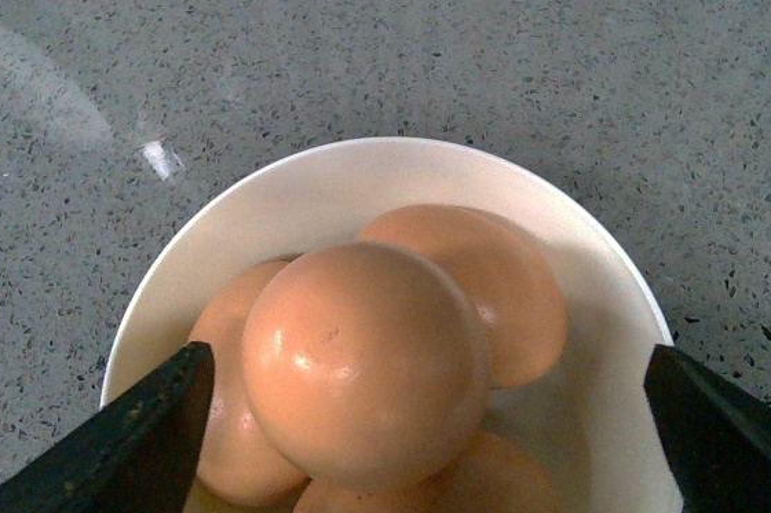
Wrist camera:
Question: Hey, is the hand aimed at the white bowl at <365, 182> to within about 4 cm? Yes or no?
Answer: Yes

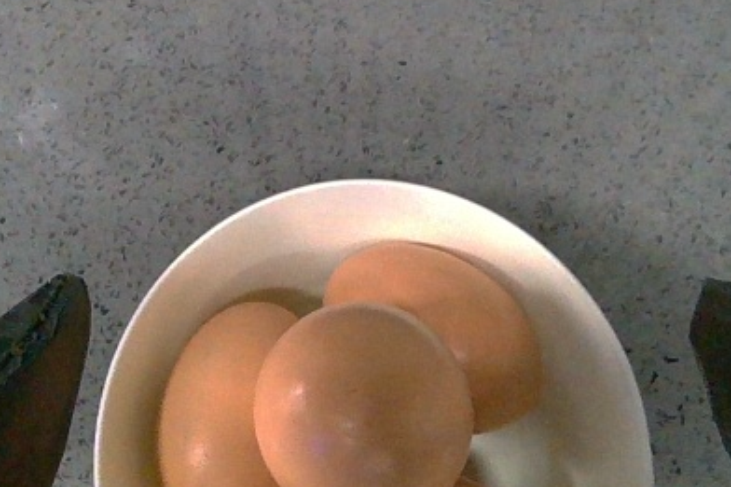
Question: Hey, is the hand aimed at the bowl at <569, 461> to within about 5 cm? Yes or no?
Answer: No

